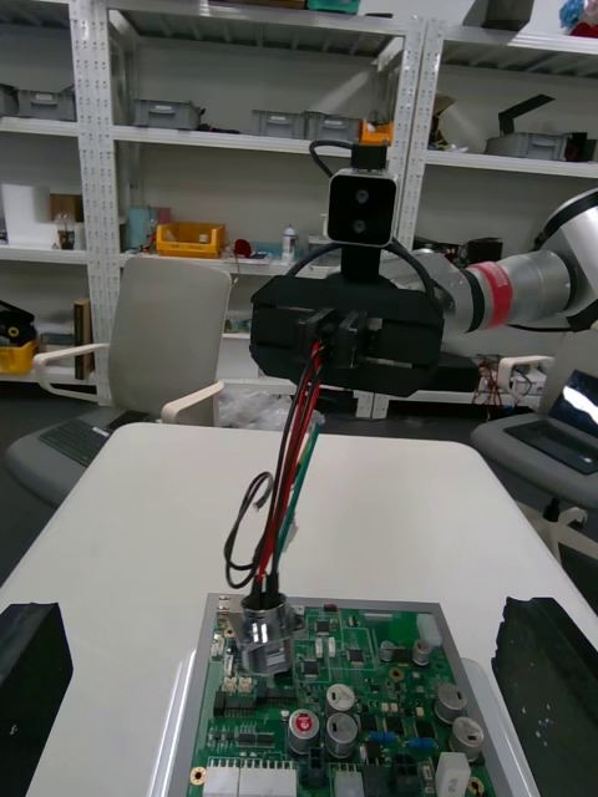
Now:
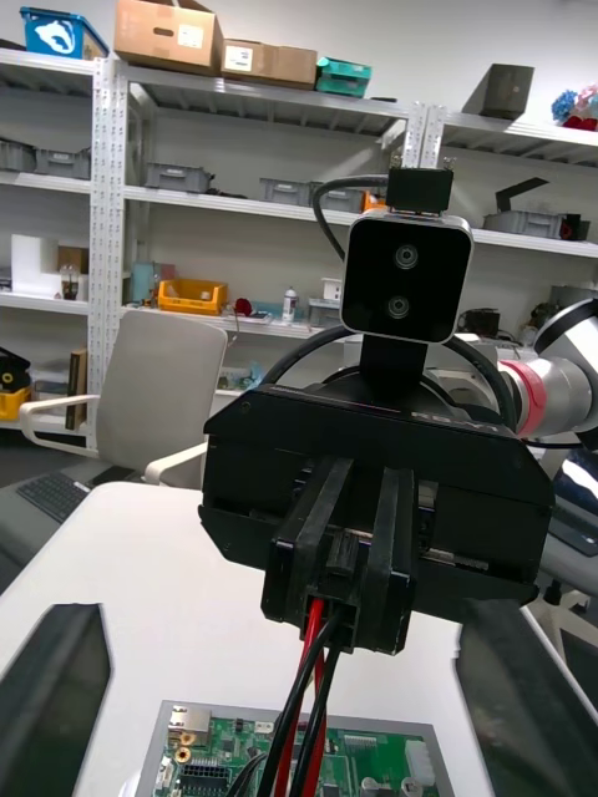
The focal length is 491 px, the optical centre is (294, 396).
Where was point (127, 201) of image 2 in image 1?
[117, 142]
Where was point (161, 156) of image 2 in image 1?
[147, 91]
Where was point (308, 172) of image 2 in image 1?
[302, 101]
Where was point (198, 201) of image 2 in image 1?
[190, 138]
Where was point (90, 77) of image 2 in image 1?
[65, 6]
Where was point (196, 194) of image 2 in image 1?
[187, 132]
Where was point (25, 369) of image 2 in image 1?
[30, 322]
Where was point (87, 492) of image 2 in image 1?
[107, 435]
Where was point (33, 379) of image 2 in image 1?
[38, 331]
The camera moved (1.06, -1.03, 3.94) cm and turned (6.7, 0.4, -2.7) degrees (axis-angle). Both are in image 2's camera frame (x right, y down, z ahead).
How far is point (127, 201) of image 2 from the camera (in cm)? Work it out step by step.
In image 1: (117, 142)
Lens distortion: small
Corrected for the turn = (117, 142) rotated by (-6.7, -0.4, 2.7) degrees = (133, 203)
Disparity in x = 133 - 127 = 6 px, too small to triangulate
Estimated depth: about 246.3 cm
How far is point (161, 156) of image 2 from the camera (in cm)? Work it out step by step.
In image 1: (147, 91)
Lens distortion: small
Corrected for the turn = (147, 91) rotated by (-6.7, -0.4, 2.7) degrees = (165, 159)
Disparity in x = 165 - 161 = 4 px, too small to triangulate
Estimated depth: about 273.9 cm
